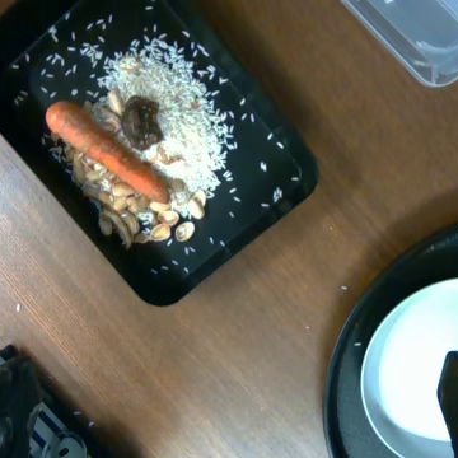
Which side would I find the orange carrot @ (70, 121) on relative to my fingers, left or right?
Left
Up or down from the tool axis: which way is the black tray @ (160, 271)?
Down
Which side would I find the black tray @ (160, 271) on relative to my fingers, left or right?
Left
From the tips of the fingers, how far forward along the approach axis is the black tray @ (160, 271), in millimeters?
~257 mm
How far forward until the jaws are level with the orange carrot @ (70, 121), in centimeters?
~27 cm
